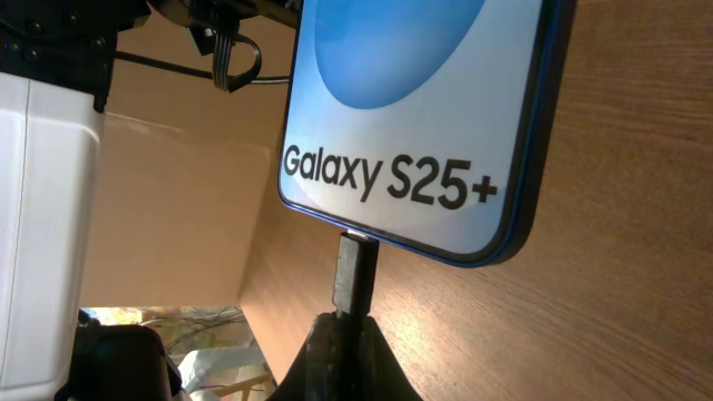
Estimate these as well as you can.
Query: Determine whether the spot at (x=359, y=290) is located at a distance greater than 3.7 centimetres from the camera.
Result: yes
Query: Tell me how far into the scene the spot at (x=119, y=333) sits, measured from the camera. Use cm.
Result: 27.9 centimetres
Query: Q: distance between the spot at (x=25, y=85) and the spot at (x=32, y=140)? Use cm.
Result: 2.5 centimetres
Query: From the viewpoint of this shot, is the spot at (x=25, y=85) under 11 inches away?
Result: yes
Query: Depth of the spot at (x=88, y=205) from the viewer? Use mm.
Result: 195 millimetres
